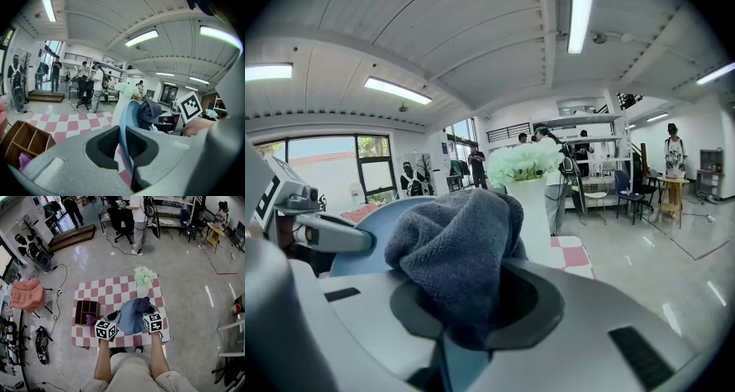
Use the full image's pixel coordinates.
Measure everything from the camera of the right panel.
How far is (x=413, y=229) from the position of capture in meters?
0.07

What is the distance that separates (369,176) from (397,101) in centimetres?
192.3

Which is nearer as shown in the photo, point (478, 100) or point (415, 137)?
point (478, 100)

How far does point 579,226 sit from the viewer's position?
1769 millimetres

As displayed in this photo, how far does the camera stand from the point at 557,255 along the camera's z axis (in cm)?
32.4

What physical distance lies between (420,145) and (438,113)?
1.20 metres

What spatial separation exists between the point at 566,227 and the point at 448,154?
4629 millimetres

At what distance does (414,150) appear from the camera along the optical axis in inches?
129.84

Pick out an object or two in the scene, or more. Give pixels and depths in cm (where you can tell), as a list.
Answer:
- plate (372, 227)
- bunched cloth (459, 251): 6.6 cm

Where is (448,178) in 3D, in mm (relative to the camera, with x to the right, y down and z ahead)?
(-1535, -634, 4466)

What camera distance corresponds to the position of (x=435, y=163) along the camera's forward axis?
4056 millimetres

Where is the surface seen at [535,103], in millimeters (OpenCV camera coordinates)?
(2422, -4770, 5468)

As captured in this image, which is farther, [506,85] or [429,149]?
[429,149]

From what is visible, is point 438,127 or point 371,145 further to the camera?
point 438,127

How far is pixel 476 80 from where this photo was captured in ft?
6.29

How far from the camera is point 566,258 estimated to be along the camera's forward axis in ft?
0.98

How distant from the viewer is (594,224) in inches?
65.95

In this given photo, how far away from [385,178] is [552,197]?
3840 millimetres
